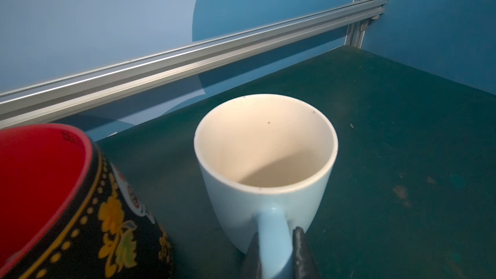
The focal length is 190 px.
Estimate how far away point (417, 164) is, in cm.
22.7
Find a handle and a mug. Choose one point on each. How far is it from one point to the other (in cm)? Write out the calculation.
Handle: at (275, 235), depth ≈ 7.9 cm
Mug: at (265, 141), depth ≈ 15.0 cm
Difference across the image ≈ 3.1 cm
Depth difference = 15.0 - 7.9 = 7.1 cm
Total distance = √(difference across the image² + depth difference²) = √(3.1² + 7.1²) = 7.7 cm
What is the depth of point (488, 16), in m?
0.339
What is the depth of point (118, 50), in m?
0.238
